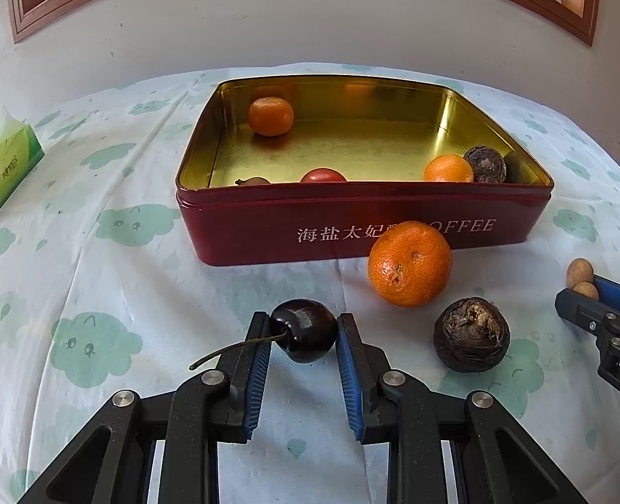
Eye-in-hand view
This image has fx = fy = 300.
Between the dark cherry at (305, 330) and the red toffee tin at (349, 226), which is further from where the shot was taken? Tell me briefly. The red toffee tin lies farther out.
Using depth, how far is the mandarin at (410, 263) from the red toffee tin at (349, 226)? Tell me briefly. About 3.7 cm.
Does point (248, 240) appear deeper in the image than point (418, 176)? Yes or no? No.
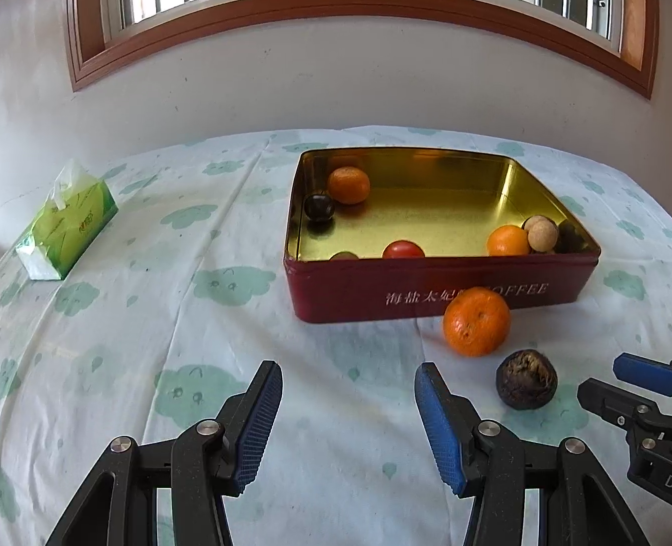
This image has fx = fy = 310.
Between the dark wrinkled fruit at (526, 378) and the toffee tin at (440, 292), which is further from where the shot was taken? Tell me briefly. The toffee tin lies farther out.
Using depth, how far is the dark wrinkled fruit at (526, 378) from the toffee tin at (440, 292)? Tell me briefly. About 7.4 cm.
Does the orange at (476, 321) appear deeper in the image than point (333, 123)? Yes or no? No.
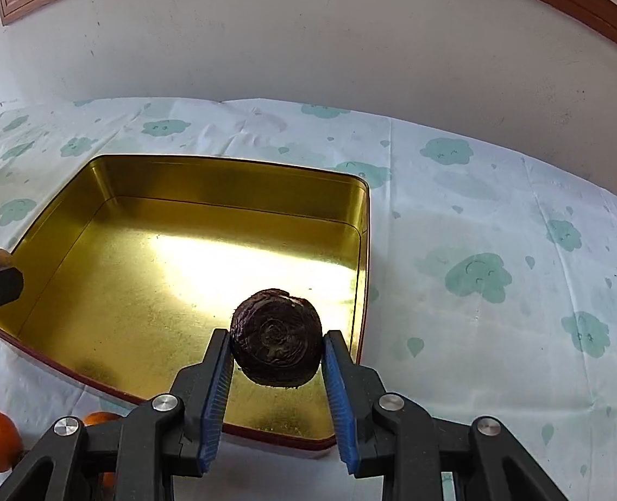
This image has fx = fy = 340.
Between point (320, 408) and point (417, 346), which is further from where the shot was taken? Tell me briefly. Point (417, 346) lies farther out.
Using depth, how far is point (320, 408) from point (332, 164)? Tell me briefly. About 23.1 cm.
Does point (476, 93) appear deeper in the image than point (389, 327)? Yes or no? Yes.
